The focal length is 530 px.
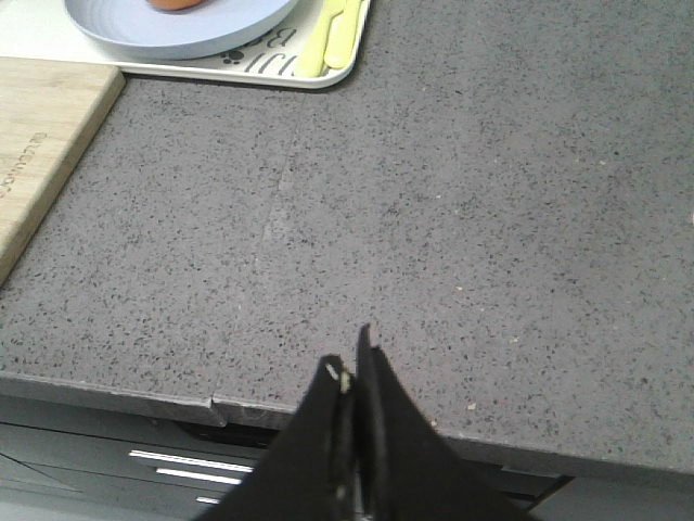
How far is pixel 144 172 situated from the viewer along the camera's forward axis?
39.6 cm

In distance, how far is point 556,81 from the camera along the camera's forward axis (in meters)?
0.434

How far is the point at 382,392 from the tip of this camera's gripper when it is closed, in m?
0.024

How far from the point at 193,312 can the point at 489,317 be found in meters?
0.179

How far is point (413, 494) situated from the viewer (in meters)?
0.066

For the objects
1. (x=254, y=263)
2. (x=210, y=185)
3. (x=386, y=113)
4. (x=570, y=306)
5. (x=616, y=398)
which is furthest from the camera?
(x=386, y=113)

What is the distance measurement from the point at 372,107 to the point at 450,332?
201 mm

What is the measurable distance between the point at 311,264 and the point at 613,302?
18.3 centimetres

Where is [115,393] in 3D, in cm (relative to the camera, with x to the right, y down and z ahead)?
(-12.8, 8.2, 30.3)

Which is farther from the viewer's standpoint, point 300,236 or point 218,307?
point 300,236

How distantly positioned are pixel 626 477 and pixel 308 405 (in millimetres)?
259

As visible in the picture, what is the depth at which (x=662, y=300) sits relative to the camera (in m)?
0.318

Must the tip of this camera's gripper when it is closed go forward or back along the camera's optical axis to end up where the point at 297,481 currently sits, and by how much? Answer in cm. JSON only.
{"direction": "back", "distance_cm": 4.7}

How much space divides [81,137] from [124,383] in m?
0.203

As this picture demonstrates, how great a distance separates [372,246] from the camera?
1.144 feet

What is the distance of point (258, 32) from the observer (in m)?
0.455

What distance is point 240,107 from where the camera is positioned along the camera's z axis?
0.432 meters

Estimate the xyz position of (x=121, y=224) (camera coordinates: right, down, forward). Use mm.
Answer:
(-153, -16, 370)

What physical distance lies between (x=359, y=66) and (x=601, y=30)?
0.214 m

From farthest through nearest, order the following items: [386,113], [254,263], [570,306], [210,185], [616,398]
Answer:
[386,113]
[210,185]
[254,263]
[570,306]
[616,398]

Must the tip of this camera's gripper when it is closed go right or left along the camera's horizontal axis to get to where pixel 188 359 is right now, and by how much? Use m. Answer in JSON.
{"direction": "left", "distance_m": 0.093}

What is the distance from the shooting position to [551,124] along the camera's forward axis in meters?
0.407

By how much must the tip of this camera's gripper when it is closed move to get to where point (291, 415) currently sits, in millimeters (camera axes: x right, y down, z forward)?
(-32, 59, 175)

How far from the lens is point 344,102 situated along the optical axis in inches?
16.97

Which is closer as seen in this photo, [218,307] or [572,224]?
[218,307]

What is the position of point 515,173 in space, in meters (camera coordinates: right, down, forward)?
(0.122, -0.053, 0.380)

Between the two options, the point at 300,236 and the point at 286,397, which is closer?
the point at 286,397
